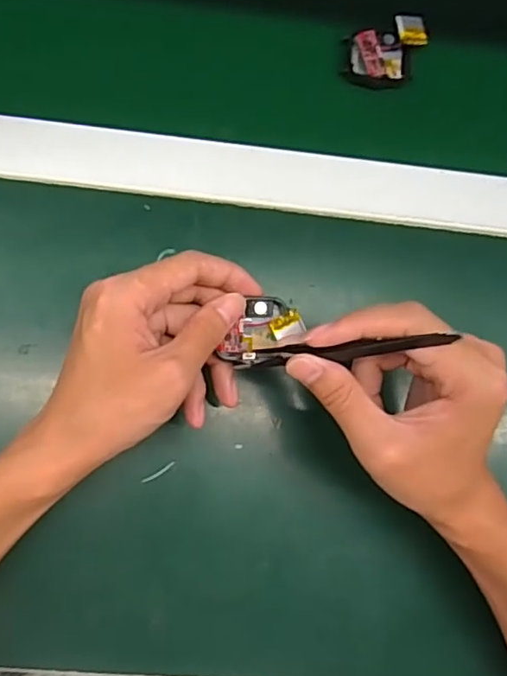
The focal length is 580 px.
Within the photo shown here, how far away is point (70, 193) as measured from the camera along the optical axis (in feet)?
1.215

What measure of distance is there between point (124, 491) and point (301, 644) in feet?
0.468

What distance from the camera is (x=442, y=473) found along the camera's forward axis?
0.298 meters

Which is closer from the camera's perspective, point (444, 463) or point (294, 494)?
point (444, 463)

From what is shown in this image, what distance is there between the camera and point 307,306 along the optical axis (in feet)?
1.276

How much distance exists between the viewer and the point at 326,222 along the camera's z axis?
0.399 metres

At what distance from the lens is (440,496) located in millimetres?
305

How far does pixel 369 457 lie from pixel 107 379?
13.4 cm

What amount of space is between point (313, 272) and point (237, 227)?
0.058 m

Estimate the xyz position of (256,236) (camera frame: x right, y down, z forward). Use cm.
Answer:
(0.1, -6.7, 38.8)

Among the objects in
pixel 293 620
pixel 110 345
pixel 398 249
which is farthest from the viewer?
pixel 398 249

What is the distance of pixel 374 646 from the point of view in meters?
0.368

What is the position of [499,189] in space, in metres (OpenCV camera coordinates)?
(0.163, -0.099, 0.416)

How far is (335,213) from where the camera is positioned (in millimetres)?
397

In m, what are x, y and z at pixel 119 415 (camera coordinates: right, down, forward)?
(-0.065, 0.038, 0.276)

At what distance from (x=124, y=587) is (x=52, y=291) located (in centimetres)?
18.8

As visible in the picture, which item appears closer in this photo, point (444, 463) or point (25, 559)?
point (444, 463)

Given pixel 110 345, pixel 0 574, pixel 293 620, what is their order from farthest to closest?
1. pixel 293 620
2. pixel 0 574
3. pixel 110 345

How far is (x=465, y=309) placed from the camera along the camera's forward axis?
415 millimetres

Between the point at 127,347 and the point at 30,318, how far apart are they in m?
0.108

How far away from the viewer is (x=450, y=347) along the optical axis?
0.913 ft

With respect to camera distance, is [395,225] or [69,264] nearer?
[69,264]

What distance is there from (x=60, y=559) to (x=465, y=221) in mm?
342
